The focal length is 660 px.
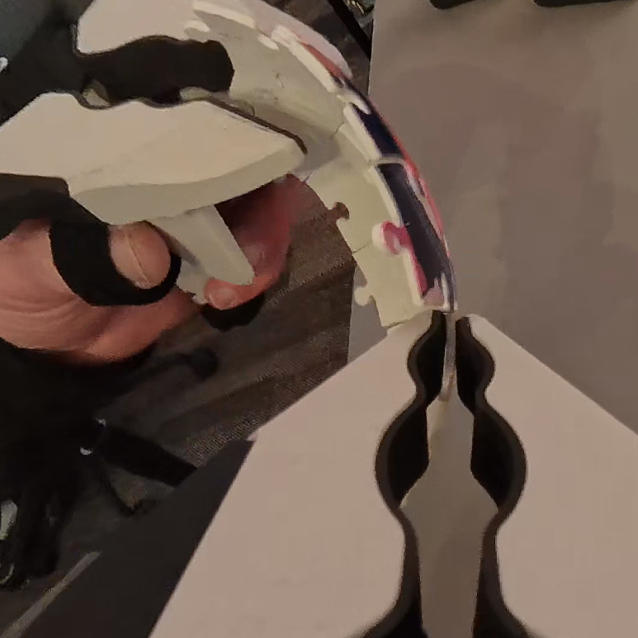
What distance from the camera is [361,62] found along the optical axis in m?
2.158

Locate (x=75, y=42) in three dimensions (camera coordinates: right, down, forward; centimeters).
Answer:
(-6.6, -7.8, 21.9)

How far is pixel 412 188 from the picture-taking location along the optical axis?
141 mm

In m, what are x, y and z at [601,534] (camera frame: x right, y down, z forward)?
(0.035, 0.026, 0.074)

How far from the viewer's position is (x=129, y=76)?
0.672ft

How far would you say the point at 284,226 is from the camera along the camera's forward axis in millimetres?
240

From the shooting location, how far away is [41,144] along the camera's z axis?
189 mm

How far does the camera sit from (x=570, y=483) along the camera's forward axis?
0.082 metres

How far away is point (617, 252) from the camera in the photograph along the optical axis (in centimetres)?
24.2

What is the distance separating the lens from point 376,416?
9.9 centimetres

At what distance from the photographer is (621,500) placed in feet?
0.255

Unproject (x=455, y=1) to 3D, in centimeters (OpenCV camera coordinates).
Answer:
(9.5, -20.6, 44.8)
